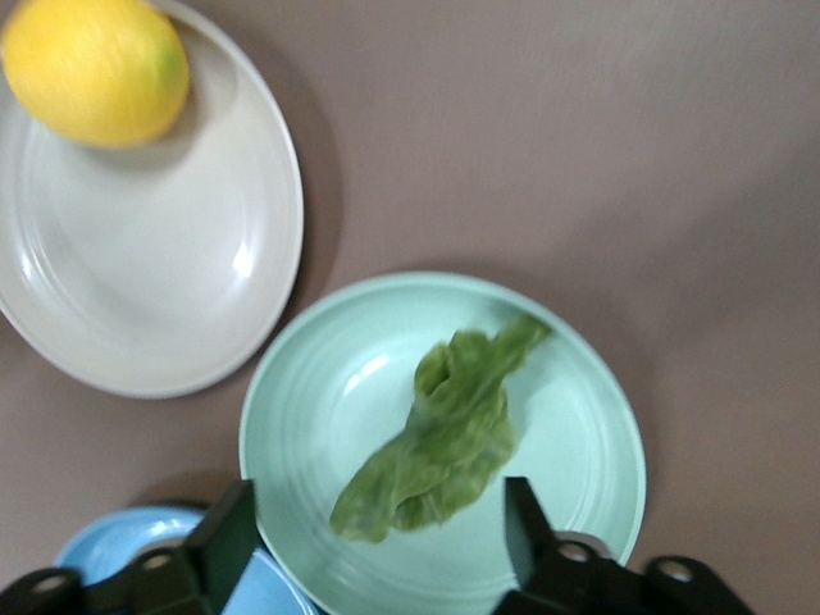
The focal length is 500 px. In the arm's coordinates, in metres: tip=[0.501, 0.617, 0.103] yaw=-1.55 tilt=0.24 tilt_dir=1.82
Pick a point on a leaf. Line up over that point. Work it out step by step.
Leaf: at (442, 437)
Going straight down, the gripper lands at: (425, 407)
Gap right in the picture ≈ 0.008 m
Gap up in the picture ≈ -0.014 m
Picture right, in the arm's axes = (cos(yaw), sin(yaw)) = (cos(-1.55), sin(-1.55)) = (0.021, -1.000)
Picture up, in the arm's axes = (-sin(yaw), cos(yaw)) = (1.000, 0.021)
Move = gap right * picture right + gap up * picture up = 0.008 * (0.021, -1.000) + (-0.014) * (1.000, 0.021) = (-0.014, -0.008) m
New position = tip + move = (0.501, 0.617) + (-0.014, -0.008) = (0.487, 0.609) m
Distance to move = sqrt((-0.014)^2 + (-0.008)^2) = 0.016 m
Lined up to begin with (within 0.02 m)? 0.016 < 0.02, so yes
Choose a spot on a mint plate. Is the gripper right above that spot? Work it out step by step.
Mint plate: at (590, 424)
Going straight down, the gripper lands at: (425, 407)
Gap right in the picture ≈ 0.079 m
Gap up in the picture ≈ -0.014 m
Picture right, in the arm's axes = (cos(yaw), sin(yaw)) = (cos(-1.55), sin(-1.55)) = (0.021, -1.000)
Picture up, in the arm's axes = (-sin(yaw), cos(yaw)) = (1.000, 0.021)
Move = gap right * picture right + gap up * picture up = 0.079 * (0.021, -1.000) + (-0.014) * (1.000, 0.021) = (-0.012, -0.079) m
New position = tip + move = (0.501, 0.617) + (-0.012, -0.079) = (0.489, 0.538) m
Distance to move = sqrt((-0.012)^2 + (-0.079)^2) = 0.080 m
Lined up (within 0.02 m)? 0.080 >= 0.02, so no
